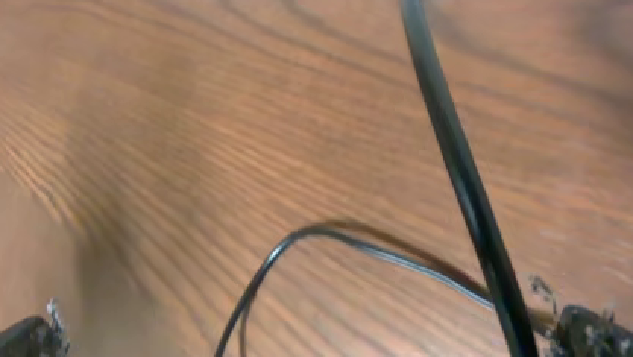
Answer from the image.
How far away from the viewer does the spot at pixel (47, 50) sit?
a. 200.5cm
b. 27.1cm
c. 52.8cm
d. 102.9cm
c.
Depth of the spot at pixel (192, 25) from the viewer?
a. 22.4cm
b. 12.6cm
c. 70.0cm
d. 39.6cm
d.
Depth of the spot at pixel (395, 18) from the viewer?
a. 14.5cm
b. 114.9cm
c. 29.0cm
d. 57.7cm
c.
